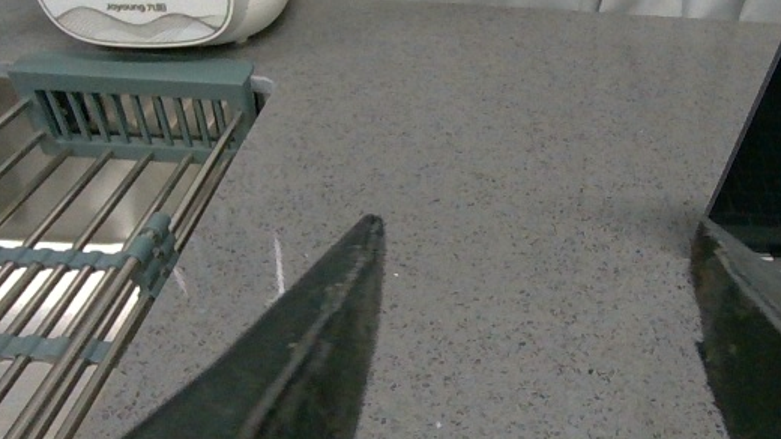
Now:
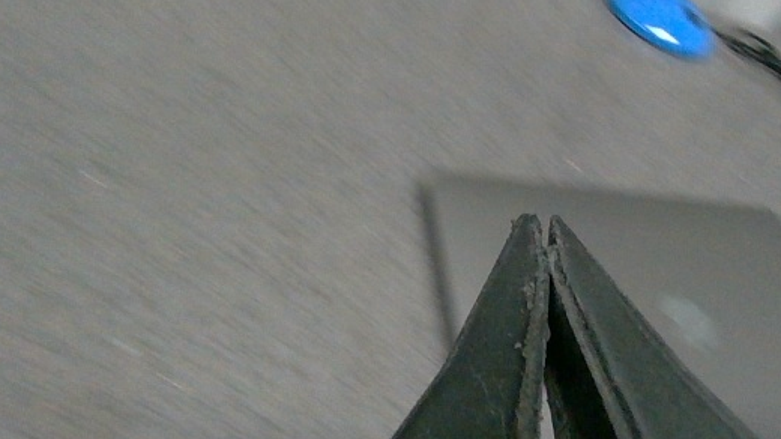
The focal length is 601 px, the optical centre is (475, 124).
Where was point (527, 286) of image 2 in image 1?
on the gripper
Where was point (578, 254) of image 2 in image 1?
on the gripper
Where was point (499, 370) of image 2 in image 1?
on the gripper
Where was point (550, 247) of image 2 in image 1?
on the gripper
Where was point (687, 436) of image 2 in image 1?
on the gripper
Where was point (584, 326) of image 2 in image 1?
on the gripper
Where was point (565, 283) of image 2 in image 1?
on the gripper
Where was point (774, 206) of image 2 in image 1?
out of view
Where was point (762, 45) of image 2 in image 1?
out of view
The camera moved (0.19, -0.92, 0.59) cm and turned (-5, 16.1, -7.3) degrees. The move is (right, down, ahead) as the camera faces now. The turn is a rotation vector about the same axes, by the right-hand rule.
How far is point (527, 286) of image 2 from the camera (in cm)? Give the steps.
Same point in image 1: it moves with the camera, so can't triangulate
Depth: about 7.9 cm
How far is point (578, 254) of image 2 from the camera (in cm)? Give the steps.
Same point in image 1: it moves with the camera, so can't triangulate
Depth: about 8.6 cm
